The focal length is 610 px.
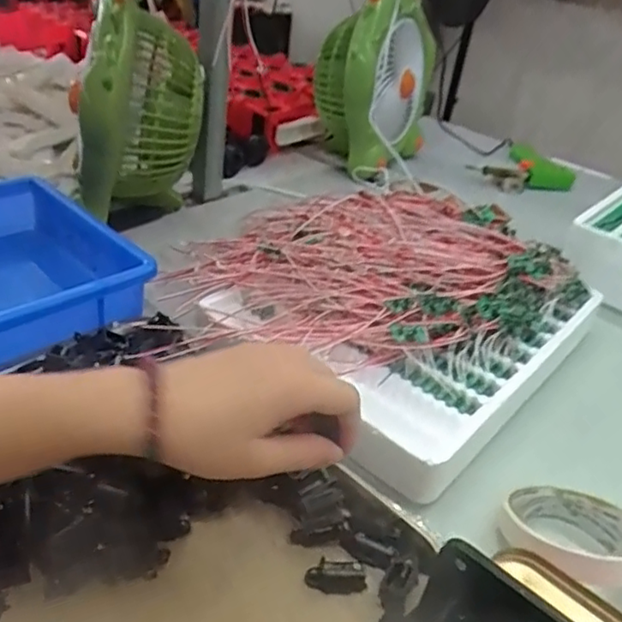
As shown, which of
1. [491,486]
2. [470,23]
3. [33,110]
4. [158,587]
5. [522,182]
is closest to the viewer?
[158,587]

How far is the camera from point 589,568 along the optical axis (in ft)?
1.248

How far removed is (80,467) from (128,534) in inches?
2.05

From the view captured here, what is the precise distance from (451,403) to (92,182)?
41.9 centimetres

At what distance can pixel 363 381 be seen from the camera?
49.4 cm

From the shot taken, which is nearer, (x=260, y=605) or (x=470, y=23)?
(x=260, y=605)

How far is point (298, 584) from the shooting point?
0.371 m

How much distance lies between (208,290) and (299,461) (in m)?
0.251

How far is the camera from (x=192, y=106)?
69.3 centimetres

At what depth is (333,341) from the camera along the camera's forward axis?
0.496 m

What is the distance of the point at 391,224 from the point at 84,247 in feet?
1.039

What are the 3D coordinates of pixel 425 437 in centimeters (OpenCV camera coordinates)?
(8.3, 9.2, 44.8)

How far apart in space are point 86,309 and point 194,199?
1.144 feet

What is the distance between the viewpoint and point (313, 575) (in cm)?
37.2

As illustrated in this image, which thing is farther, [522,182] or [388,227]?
[522,182]

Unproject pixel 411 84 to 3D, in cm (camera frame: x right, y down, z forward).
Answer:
(15.9, -35.9, 96.2)

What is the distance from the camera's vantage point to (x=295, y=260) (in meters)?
0.557

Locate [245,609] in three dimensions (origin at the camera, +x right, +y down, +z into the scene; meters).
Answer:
(-0.038, 0.172, 0.356)

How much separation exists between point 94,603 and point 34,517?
6.1 cm

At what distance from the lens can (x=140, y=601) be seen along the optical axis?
35.1 cm

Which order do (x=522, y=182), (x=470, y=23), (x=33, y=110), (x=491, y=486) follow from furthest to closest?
(x=470, y=23)
(x=522, y=182)
(x=33, y=110)
(x=491, y=486)

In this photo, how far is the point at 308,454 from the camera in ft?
1.084
